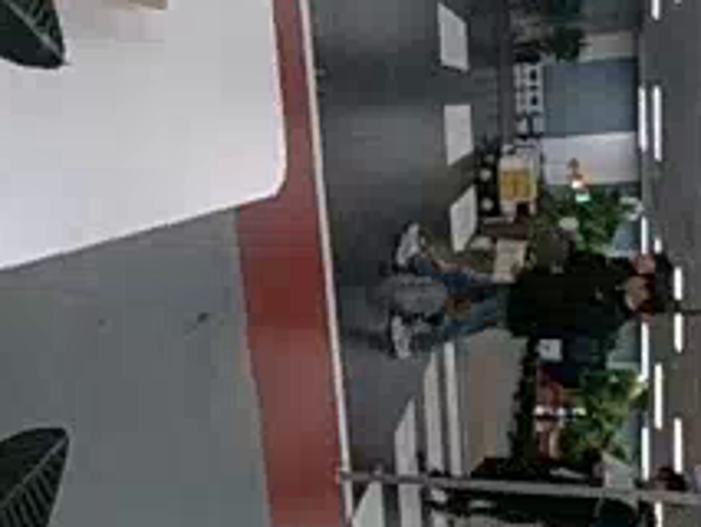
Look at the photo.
i need the depth for the spot at pixel <238, 363>
Answer in m. No need to be exact. Return JSON.
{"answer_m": 2.4}
i need the depth for the spot at pixel <133, 406>
Answer in m. No need to be exact. Return JSON.
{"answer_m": 1.8}
i need the depth for the spot at pixel <541, 416>
Answer in m. No need to be exact. Return JSON.
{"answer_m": 12.8}
i need the depth for the spot at pixel <465, 24>
Answer in m. No need to be exact. Return JSON.
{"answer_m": 8.2}
